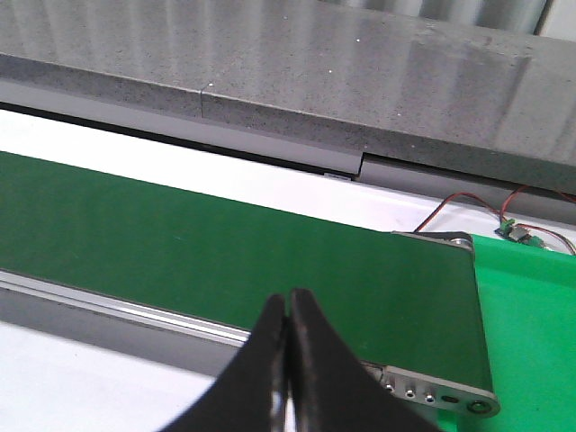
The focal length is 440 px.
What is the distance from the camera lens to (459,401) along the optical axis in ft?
1.02

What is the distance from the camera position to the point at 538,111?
0.65m

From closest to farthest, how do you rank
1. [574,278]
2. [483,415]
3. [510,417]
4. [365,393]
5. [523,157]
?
[365,393]
[483,415]
[510,417]
[574,278]
[523,157]

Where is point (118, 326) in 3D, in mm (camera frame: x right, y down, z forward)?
(-136, 98, 363)

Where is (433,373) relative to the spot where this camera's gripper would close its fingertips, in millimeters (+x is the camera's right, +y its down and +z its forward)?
(101, 86, 199)

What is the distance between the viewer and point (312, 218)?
0.44 m

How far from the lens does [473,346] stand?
336 millimetres

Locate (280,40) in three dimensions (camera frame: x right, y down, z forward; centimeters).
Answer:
(-0.9, -29.6, 80.0)

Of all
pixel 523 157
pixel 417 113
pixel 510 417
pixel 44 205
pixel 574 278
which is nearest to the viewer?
pixel 510 417

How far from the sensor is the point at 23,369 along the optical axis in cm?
36.4

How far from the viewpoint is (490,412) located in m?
0.31

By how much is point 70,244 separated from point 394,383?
28.5cm

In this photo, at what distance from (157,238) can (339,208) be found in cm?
25.8

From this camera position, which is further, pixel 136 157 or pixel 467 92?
pixel 467 92

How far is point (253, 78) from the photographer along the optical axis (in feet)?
2.13

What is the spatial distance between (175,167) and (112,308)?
30.2 cm

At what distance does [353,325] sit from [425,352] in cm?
5.5

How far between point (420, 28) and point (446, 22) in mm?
110

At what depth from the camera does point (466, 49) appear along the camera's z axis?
2.851ft

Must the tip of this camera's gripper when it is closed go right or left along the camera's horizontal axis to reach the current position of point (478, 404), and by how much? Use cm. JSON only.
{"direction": "right", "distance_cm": 13.0}

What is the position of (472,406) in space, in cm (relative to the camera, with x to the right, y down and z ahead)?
(13.0, 14.0, 31.1)

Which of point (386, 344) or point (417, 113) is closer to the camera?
point (386, 344)

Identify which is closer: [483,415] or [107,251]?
[483,415]

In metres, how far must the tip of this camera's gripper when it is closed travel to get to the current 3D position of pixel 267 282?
0.26

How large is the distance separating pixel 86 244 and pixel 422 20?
0.92 metres

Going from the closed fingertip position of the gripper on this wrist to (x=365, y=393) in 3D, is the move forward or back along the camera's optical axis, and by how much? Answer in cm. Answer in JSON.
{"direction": "back", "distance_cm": 4.7}

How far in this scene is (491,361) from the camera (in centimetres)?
40.7
